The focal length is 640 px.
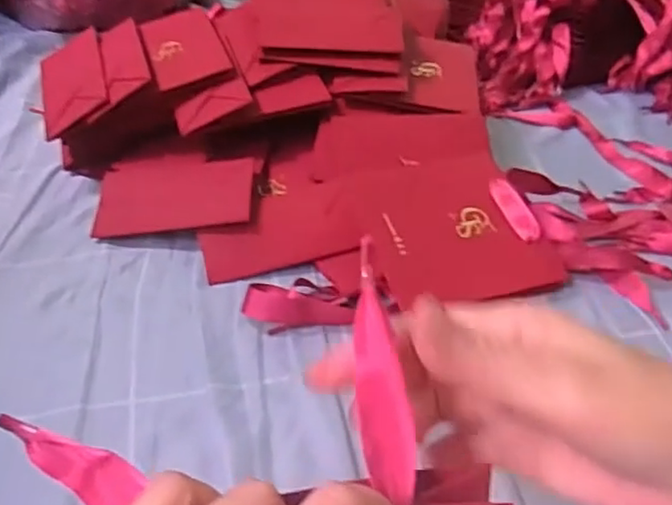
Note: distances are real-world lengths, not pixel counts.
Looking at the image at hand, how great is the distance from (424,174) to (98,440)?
32.2cm

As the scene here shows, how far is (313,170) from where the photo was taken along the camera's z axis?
557 mm

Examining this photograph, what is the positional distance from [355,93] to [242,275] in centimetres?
22.1

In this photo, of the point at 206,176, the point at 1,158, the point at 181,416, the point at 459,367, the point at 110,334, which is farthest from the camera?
the point at 1,158

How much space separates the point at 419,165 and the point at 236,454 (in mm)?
289

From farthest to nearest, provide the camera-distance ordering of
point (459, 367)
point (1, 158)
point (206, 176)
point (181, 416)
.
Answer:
point (1, 158)
point (206, 176)
point (181, 416)
point (459, 367)

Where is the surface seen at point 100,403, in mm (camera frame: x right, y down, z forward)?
(-151, 97, 413)

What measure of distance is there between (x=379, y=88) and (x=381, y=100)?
0.041 feet

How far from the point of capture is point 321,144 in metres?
0.58

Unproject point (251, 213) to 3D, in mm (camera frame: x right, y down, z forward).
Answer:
(-70, -32, 531)

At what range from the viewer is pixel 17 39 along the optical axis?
0.93 m

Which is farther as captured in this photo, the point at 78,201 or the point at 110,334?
the point at 78,201

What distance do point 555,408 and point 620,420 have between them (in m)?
0.02

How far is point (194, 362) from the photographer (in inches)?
17.39

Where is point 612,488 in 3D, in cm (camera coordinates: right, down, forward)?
(9.1, 7.8, 21.2)

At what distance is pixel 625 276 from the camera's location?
1.626ft

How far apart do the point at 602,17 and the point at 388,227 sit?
0.51 metres

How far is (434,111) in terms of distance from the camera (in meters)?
0.60

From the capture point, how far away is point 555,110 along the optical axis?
756 millimetres

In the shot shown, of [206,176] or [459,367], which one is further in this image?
[206,176]

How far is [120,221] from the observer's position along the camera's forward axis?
21.86 inches

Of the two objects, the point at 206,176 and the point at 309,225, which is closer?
the point at 309,225

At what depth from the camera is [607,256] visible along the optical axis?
50.3 cm
